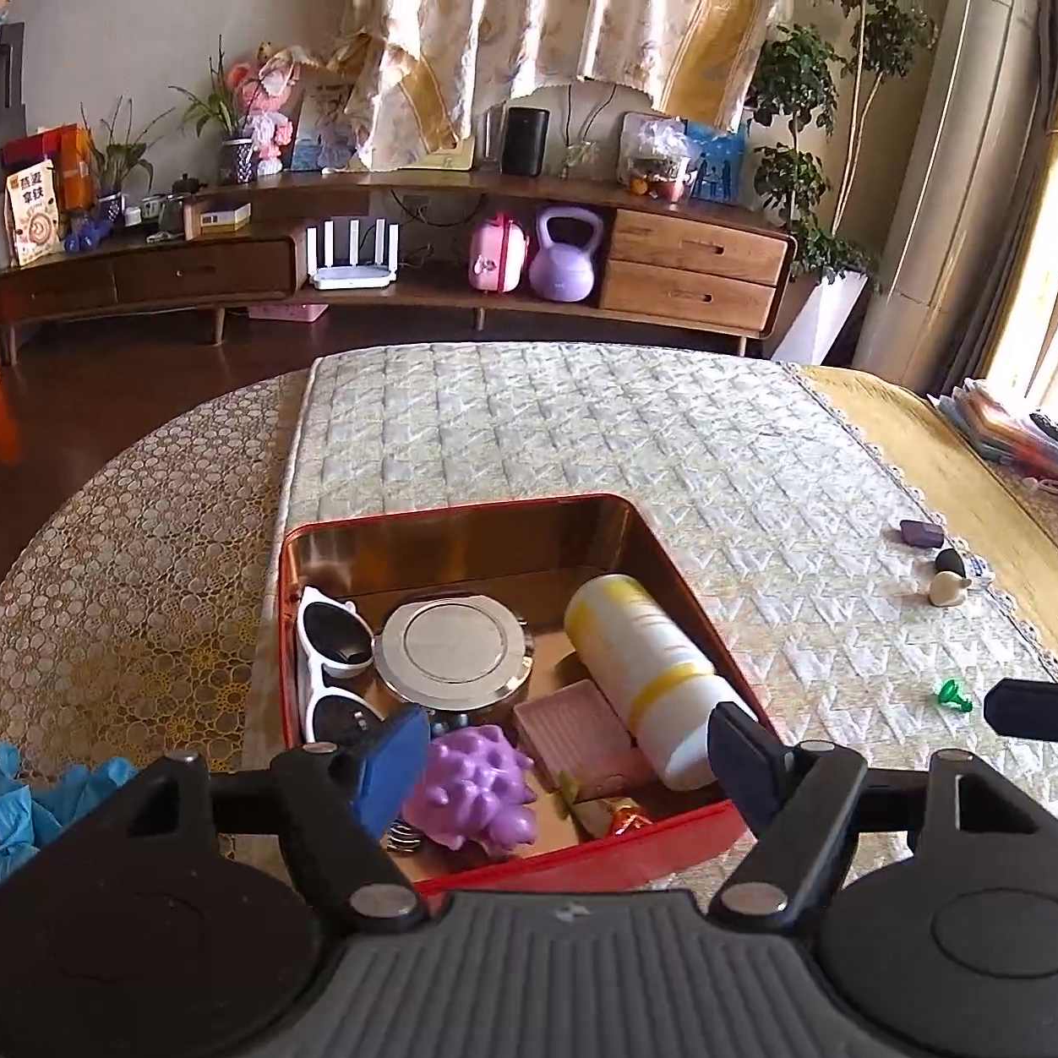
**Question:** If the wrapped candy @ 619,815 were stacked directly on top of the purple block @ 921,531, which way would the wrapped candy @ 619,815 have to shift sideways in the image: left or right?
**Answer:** right

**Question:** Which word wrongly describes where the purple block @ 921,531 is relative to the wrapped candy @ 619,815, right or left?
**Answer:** left

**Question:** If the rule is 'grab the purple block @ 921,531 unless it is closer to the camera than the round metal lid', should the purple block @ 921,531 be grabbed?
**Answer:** yes

